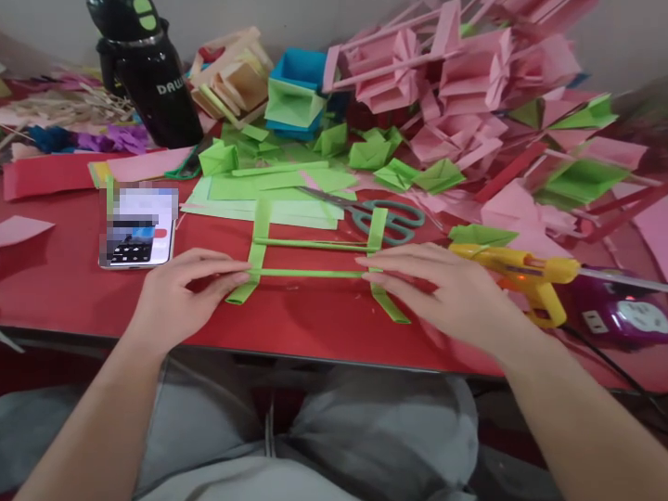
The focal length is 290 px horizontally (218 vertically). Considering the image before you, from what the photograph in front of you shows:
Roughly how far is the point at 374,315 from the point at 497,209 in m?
0.247

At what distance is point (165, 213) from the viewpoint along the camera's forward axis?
331 mm

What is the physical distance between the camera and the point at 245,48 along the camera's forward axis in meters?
0.387

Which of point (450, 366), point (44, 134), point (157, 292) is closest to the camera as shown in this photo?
point (157, 292)

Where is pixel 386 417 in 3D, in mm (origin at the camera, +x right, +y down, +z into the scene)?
(57, 262, 381)

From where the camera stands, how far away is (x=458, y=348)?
322mm

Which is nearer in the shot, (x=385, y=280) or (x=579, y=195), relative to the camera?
(x=385, y=280)

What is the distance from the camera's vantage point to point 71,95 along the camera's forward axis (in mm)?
443

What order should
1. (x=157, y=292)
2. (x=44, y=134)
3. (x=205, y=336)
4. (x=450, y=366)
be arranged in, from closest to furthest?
(x=157, y=292) → (x=205, y=336) → (x=450, y=366) → (x=44, y=134)

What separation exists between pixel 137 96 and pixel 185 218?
0.757ft

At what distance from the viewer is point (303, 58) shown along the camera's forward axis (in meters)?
0.394

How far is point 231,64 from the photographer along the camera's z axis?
40.3 centimetres

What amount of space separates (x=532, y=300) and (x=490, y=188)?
0.200m

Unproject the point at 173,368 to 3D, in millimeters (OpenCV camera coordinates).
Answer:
(-226, 222, 386)

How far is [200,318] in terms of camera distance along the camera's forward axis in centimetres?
24.3

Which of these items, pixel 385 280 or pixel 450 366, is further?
pixel 450 366

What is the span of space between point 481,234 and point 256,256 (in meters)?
0.260

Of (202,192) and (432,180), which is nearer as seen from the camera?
(202,192)

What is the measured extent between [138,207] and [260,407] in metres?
0.417

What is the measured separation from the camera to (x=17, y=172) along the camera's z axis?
320 mm

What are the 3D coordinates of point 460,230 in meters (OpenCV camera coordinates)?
(0.148, -0.033, 0.395)

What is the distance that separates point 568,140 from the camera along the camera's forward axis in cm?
45.5

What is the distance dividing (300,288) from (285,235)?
91 millimetres
